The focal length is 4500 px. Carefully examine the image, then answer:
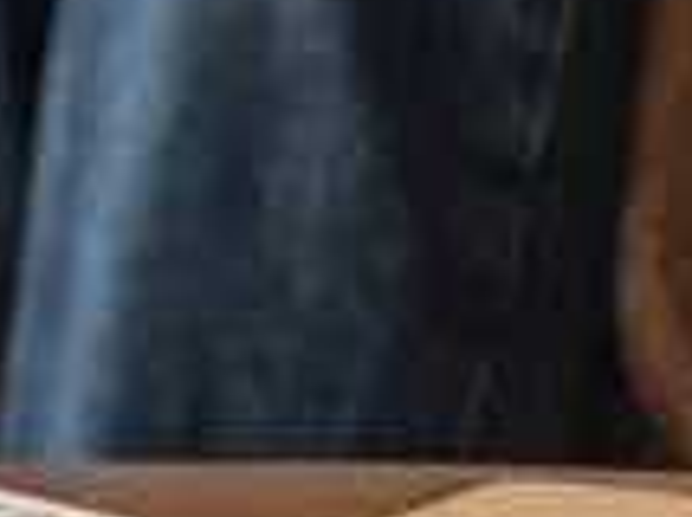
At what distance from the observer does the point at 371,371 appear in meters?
1.18

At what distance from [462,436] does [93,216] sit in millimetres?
112

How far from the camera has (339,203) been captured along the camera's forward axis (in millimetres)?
1177

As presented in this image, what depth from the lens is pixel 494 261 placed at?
1.21 metres

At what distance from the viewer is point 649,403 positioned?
124cm

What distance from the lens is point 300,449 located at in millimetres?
1186

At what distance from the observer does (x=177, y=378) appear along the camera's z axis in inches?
46.2

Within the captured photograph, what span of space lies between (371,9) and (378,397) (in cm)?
10

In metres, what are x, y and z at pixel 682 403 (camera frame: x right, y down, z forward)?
(0.09, 0.04, 1.23)

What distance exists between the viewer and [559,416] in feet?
4.02

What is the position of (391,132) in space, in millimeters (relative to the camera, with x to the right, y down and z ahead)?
(12, -33, 1184)

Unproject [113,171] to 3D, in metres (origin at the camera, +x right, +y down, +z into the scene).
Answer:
(-0.06, -0.02, 1.19)

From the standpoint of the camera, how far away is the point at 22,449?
1.21 meters

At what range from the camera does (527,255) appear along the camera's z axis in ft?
3.99
